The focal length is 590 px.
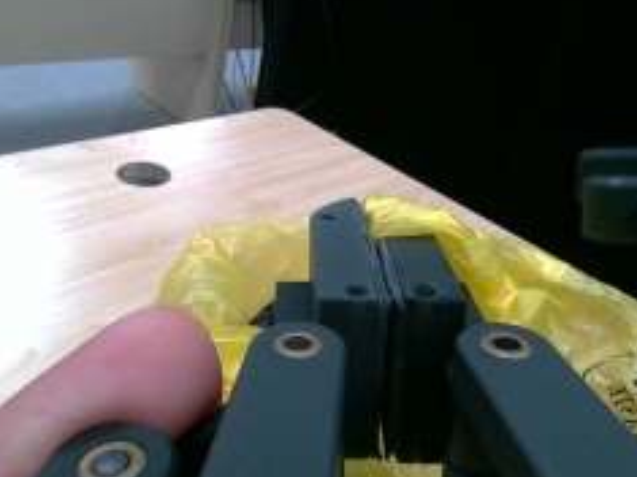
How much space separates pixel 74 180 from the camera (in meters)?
0.513

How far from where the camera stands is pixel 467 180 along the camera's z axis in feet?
4.335

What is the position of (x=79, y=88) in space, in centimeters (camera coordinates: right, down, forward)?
(-91.3, -57.6, 221.4)

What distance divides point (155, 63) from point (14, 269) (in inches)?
78.54

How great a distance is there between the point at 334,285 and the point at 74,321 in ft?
1.080

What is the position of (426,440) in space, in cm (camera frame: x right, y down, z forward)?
(1.6, 3.0, 8.8)

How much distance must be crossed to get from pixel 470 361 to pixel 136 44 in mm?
1866

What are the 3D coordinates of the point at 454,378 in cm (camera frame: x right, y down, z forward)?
(1.7, 1.8, 7.6)

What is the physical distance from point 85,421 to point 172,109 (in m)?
2.313

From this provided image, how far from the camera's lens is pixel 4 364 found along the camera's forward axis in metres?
0.334

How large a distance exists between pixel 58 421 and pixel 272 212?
46.5cm

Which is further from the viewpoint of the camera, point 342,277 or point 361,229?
point 361,229

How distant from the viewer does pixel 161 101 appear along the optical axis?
2290 millimetres

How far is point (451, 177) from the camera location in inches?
53.22

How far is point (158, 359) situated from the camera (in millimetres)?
71

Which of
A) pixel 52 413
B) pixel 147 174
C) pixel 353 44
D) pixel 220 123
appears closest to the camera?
pixel 52 413

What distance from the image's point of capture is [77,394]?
66 mm

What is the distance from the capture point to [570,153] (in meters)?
1.110

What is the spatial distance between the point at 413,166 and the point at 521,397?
1.393 m

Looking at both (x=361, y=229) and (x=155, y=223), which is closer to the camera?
(x=361, y=229)

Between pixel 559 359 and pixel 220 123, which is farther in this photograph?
pixel 220 123

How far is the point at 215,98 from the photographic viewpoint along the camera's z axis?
2.072 meters

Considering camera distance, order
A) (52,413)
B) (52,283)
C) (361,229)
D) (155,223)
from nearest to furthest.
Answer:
(52,413) < (361,229) < (52,283) < (155,223)
